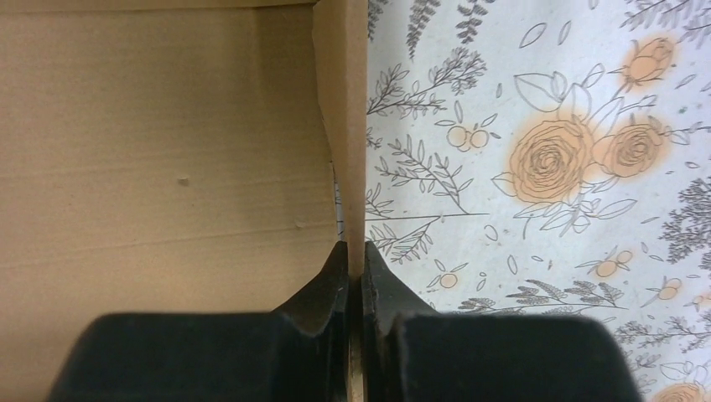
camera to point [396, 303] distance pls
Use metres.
0.08 m or so.
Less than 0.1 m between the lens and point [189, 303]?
no
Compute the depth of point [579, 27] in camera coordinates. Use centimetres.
About 15 cm from the camera.
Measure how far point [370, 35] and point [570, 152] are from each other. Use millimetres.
Somewhere around 107 mm.
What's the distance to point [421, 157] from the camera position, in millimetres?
163 mm from the camera.
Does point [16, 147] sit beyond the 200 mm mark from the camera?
no
